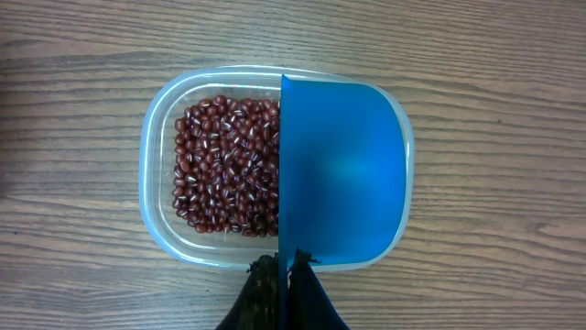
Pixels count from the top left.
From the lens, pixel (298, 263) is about 8.5 cm away.
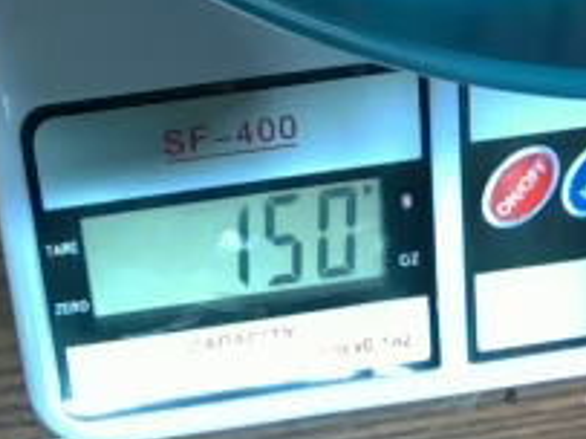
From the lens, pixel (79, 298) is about 15.8 cm away.
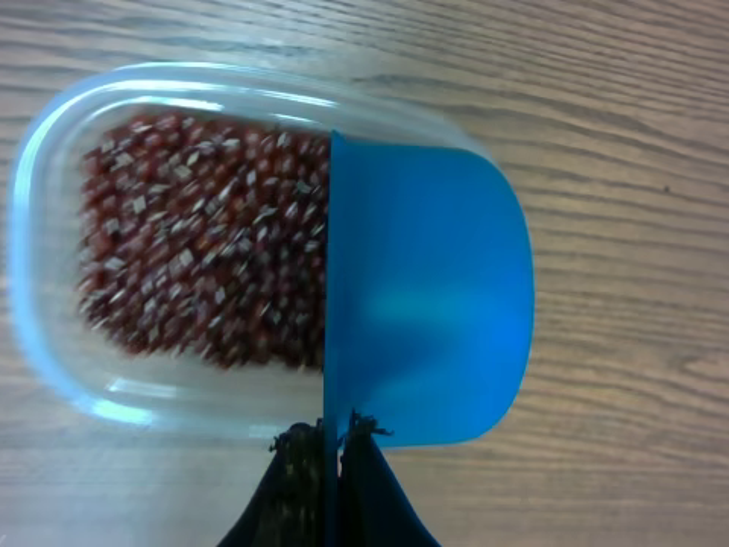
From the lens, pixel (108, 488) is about 24.7 cm away.
